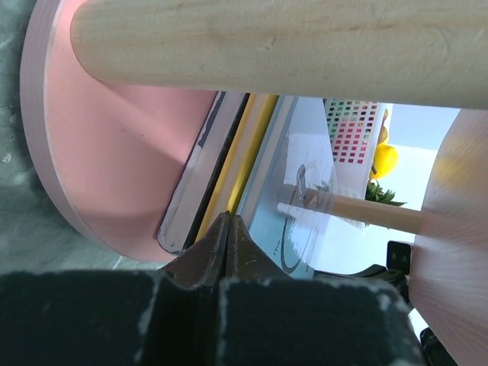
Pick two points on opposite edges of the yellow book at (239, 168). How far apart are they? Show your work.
Actual size ≈ 1.5 cm
Opposite edges: (224, 163), (249, 172)
Size in the image = √((249 − 224)² + (172 − 163)²) = 27 px
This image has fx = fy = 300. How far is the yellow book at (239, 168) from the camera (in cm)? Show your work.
Depth = focal length × actual size / size in the image = 300 × 1.5 / 27 = 16.7 cm
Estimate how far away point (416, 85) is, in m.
0.063
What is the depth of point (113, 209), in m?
0.137
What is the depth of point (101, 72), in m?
0.109
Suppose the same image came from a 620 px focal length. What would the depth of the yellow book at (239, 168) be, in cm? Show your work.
Depth = focal length × actual size / size in the image = 620 × 1.5 / 27 = 34.4 cm
